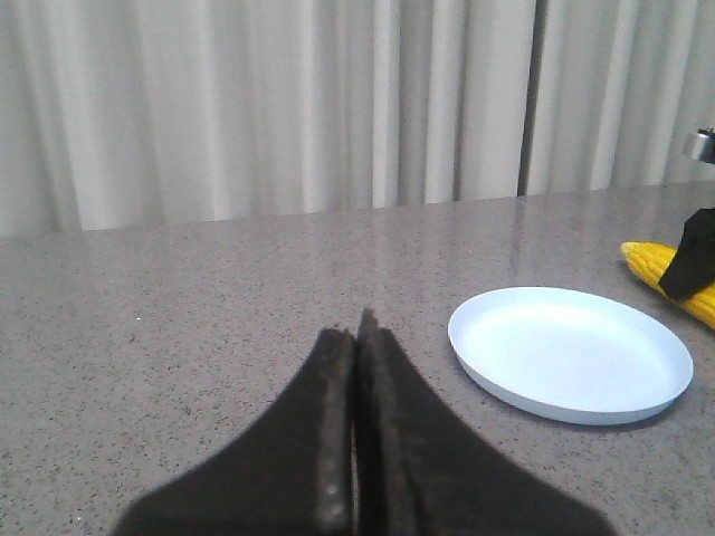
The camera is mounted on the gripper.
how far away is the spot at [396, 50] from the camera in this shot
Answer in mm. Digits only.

775

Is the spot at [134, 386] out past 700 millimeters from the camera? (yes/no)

No.

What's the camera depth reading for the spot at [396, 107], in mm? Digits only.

805

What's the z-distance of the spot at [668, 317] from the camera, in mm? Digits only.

515

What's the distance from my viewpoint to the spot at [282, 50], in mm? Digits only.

753

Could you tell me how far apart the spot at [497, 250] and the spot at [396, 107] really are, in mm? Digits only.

271

